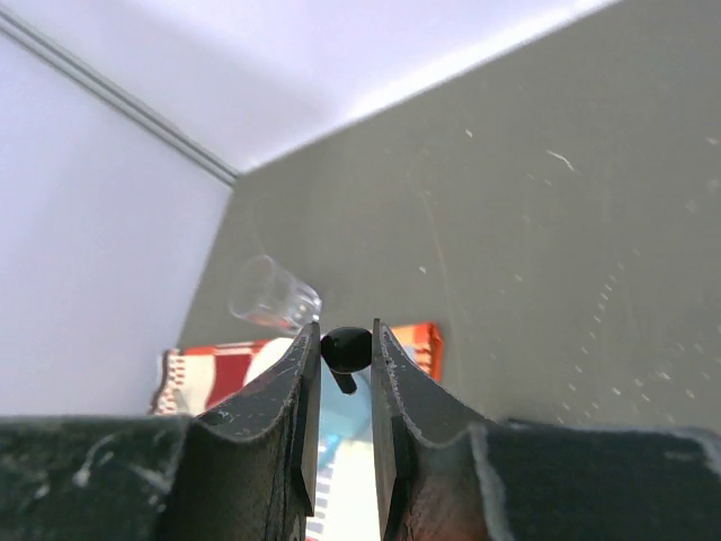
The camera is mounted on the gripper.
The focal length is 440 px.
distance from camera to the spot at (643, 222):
0.360m
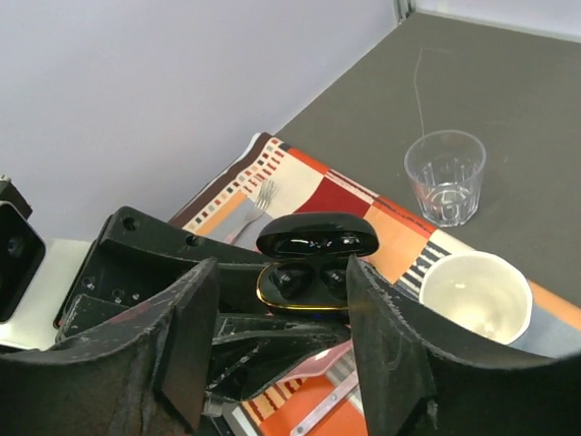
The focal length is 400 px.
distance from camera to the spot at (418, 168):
0.466m
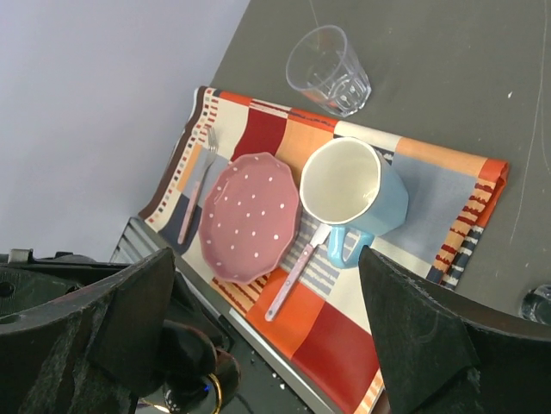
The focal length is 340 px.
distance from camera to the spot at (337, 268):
0.408m
